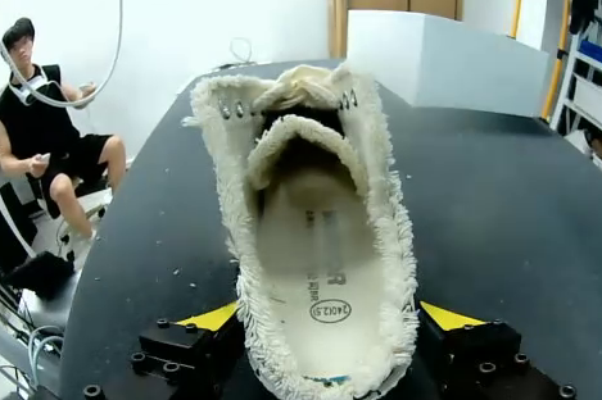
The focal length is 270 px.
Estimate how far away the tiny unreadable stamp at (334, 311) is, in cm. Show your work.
True span: about 1.7 cm
Opposite edges: (309, 311), (351, 311)
Span in pixels = 351 - 309 = 42 px
Distance from the camera = focal length * true span / span in pixels = 270 * 1.7 / 42 = 10.9 cm
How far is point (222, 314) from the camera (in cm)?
9.1
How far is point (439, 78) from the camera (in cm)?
33.6
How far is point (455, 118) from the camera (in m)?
0.343
